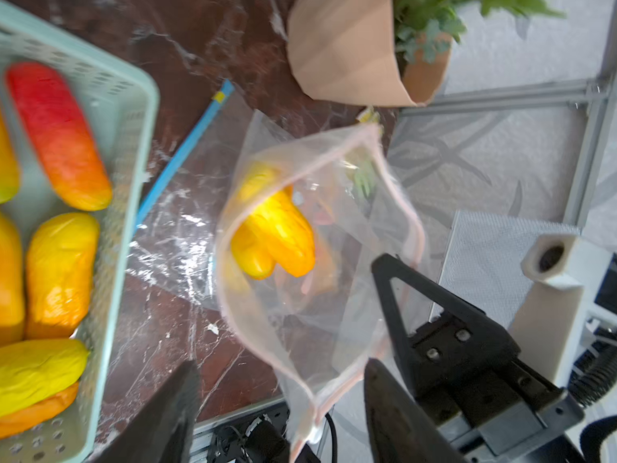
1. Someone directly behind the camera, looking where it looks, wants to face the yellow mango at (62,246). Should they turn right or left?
left
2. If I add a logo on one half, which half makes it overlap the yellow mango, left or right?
left
